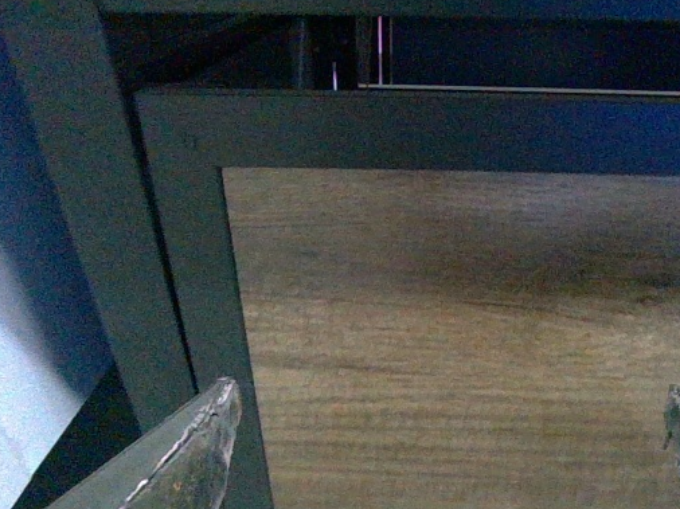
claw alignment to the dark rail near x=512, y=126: 2.8 centimeters right, then 2.6 centimeters up
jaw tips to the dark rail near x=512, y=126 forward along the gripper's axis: 10.6 centimeters
